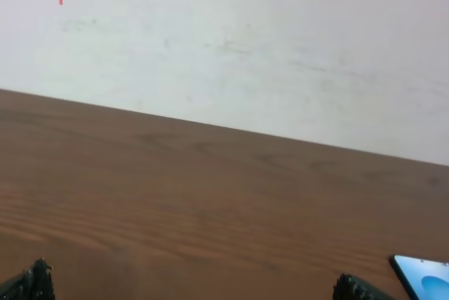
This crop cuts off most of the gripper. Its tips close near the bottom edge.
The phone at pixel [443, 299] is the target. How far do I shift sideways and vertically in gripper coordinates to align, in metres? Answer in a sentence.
To center the phone at pixel [443, 299] on the tool axis, the gripper moves 0.262 metres to the right and 0.187 metres down.
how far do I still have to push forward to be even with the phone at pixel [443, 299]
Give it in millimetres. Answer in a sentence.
The forward distance from the fingertips along the gripper's axis to the phone at pixel [443, 299] is 169 millimetres.
